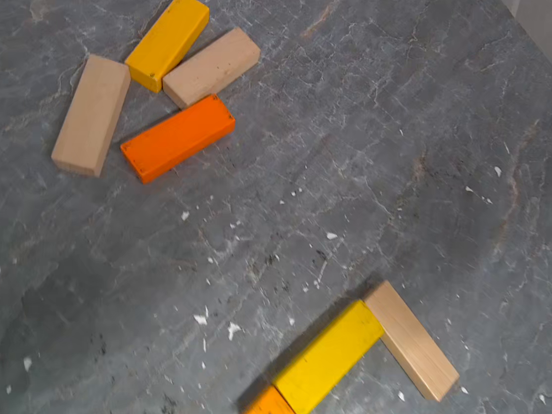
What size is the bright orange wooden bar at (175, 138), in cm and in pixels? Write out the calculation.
Real span: about 9.0 cm
Edges: (131, 165), (226, 108)
Apparent span = sqrt((226 - 131)^2 + (165 - 108)^2) = 111 px
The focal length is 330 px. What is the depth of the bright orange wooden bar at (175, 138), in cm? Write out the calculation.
Depth = focal length * real span / apparent span = 330 * 9.0 / 111 = 26.8 cm
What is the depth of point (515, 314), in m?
0.305
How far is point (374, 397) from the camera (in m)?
0.255
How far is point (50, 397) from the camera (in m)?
0.208
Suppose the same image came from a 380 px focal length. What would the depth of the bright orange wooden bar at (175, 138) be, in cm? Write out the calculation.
Depth = focal length * real span / apparent span = 380 * 9.0 / 111 = 30.8 cm
